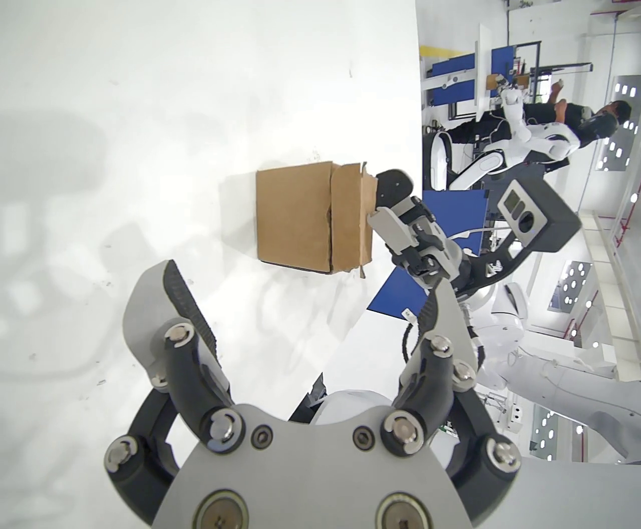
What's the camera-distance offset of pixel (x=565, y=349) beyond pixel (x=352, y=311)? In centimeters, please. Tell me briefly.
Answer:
Just about 486.1 cm.
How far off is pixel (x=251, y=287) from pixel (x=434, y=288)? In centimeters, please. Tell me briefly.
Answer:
Roughly 16.7 cm.
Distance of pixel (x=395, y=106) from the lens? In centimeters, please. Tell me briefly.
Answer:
Estimated at 40.8 cm.
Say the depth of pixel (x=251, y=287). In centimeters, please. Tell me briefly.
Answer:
It's about 23.2 cm away.
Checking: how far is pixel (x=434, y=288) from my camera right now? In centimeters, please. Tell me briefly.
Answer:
11.3 cm or so.
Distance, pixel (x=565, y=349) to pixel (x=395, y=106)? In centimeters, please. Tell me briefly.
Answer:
795.3 cm
